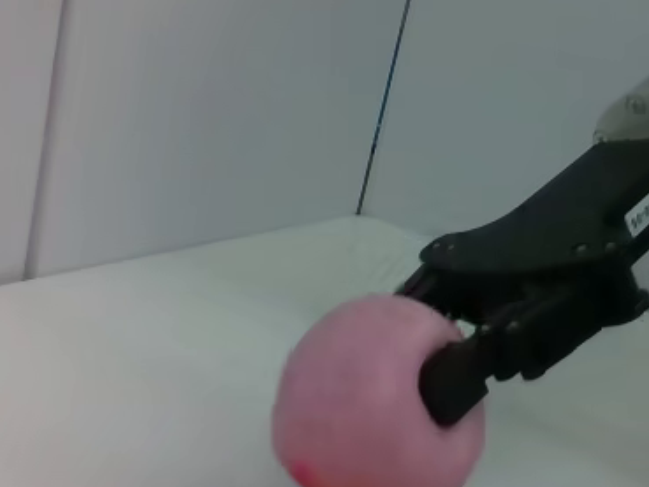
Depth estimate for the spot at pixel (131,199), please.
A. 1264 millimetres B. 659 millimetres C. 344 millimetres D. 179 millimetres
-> B. 659 millimetres
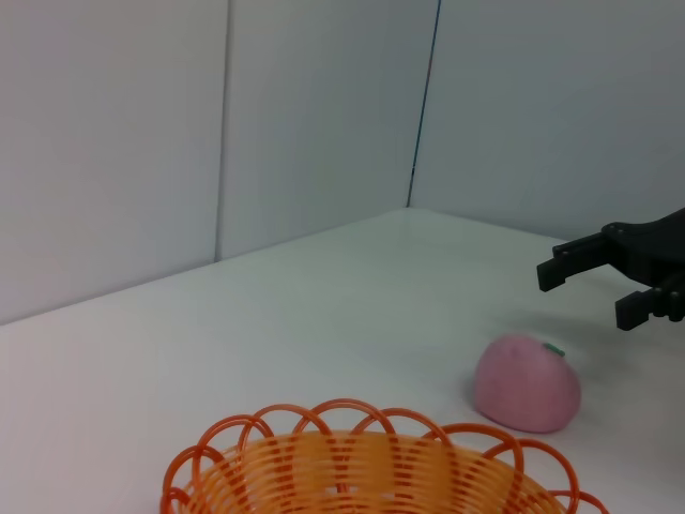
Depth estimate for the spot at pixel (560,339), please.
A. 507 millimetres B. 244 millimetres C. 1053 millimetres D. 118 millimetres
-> A. 507 millimetres
